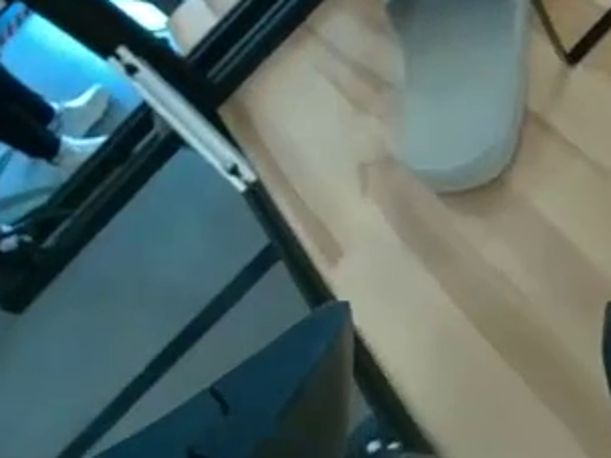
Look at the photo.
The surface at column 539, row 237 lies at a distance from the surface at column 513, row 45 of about 13.5 cm.
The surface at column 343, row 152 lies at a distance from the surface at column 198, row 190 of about 158.9 cm.
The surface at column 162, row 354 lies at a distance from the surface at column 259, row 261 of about 36.8 cm.
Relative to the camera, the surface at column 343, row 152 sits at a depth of 51.5 cm.
